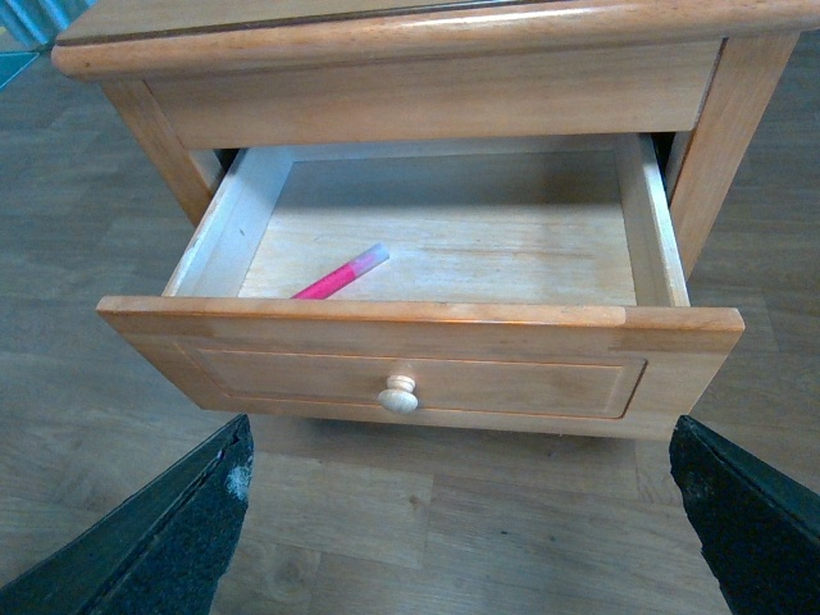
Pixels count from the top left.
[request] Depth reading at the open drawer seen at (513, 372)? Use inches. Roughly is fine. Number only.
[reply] 12
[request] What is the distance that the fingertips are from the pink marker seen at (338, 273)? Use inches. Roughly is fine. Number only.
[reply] 14
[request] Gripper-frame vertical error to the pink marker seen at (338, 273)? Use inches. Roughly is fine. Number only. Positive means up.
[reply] -5
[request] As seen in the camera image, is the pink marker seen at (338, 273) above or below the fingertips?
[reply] above
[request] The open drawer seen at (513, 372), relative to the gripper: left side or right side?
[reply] right
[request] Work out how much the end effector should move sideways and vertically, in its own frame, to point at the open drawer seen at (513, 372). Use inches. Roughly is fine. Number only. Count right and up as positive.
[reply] (2, -5)
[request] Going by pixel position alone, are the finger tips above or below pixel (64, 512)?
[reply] above
